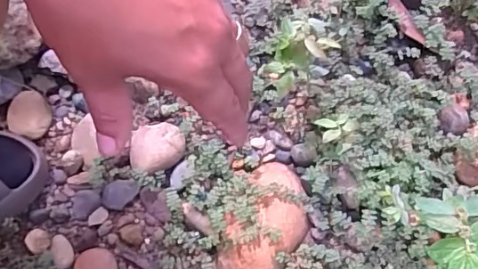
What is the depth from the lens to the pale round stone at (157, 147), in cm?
55.1
